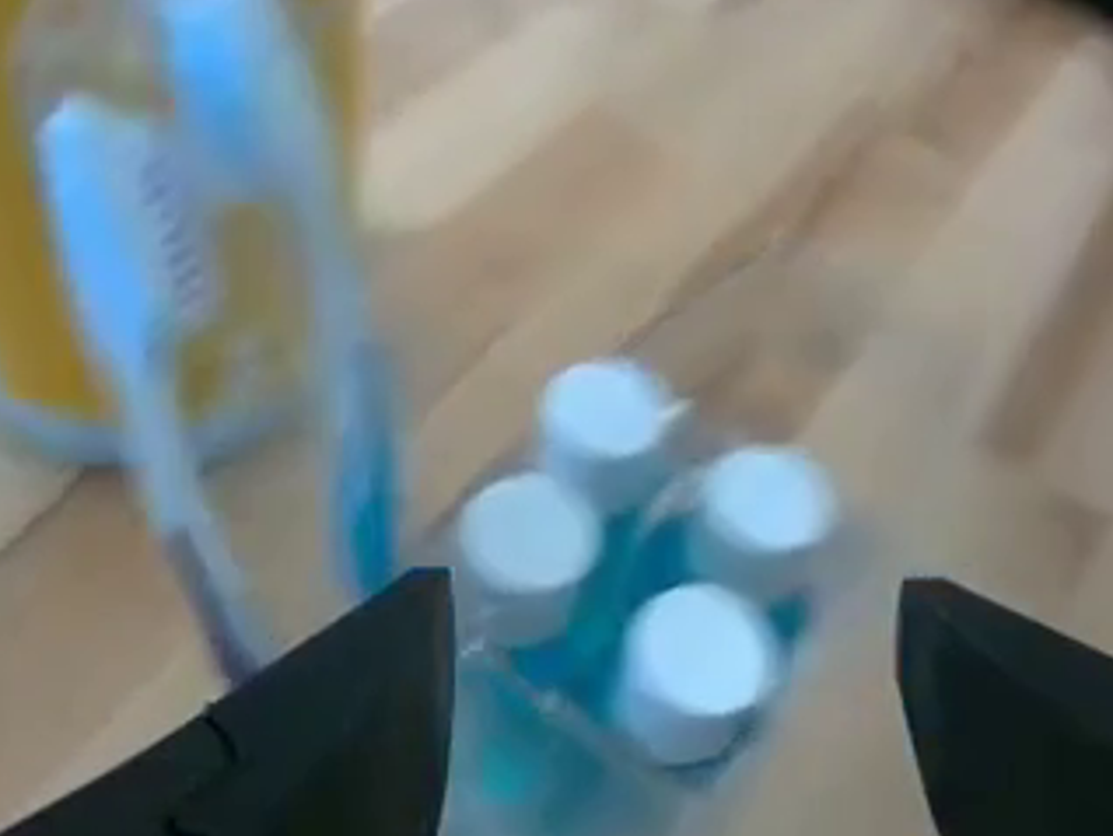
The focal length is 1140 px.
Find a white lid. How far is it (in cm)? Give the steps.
Position in the image: (610, 407)
Edge pixels: (540, 435), (666, 435)
Span in the image = 666 - 540 = 126 px
Real span ≈ 2.2 cm
Depth = focal length × real span / span in the image = 1140 × 2.2 / 126 = 19.9 cm
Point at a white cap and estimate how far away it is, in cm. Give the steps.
Position in the image: (694, 690)
Edge pixels: (629, 733), (752, 610)
Span in the image = √((752 - 629)² + (733 - 610)²) = 174 px
Real span ≈ 2.8 cm
Depth = focal length × real span / span in the image = 1140 × 2.8 / 174 = 18.3 cm
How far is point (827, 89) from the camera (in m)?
0.45
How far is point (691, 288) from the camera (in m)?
0.36
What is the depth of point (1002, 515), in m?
0.33
